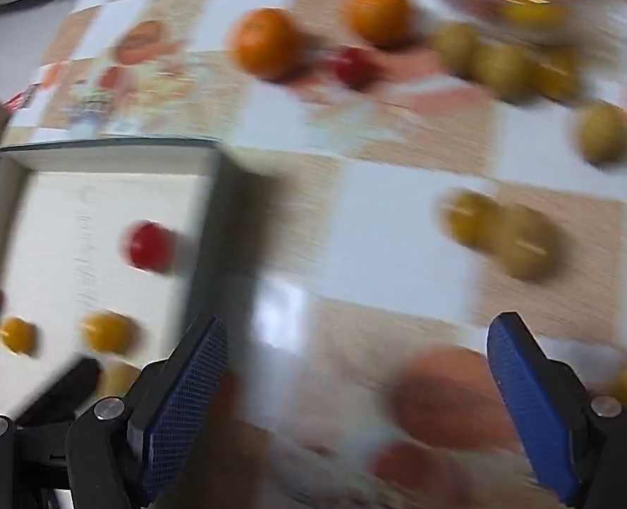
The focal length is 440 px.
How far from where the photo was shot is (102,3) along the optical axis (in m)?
0.315

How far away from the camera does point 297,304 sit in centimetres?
18.9

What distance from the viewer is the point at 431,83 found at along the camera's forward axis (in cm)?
19.4

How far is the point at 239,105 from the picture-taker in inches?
8.95

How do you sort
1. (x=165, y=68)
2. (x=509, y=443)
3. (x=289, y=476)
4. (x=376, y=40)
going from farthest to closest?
1. (x=165, y=68)
2. (x=376, y=40)
3. (x=289, y=476)
4. (x=509, y=443)

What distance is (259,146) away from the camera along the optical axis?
216mm

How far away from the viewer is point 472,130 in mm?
182

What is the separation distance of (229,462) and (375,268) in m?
0.112

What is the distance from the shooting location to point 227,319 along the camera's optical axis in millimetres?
198

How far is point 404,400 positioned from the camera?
0.165 meters

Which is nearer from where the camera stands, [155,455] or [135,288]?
[155,455]

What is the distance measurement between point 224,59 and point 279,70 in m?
0.052

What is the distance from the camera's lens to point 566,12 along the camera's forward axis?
5.64 inches

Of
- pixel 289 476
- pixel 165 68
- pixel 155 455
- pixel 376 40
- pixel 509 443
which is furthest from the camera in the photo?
pixel 165 68

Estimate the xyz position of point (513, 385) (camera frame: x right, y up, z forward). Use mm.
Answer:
(48, -34, 96)

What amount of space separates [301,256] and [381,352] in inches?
2.18

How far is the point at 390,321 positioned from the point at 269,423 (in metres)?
0.069

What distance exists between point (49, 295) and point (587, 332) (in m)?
0.287

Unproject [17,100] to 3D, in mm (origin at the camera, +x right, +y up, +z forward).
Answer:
(-581, 273, 657)

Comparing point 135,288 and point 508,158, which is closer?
point 508,158

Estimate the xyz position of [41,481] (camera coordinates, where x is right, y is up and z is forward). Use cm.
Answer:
(-6.6, -5.5, 7.8)

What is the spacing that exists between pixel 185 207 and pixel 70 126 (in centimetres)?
14.5
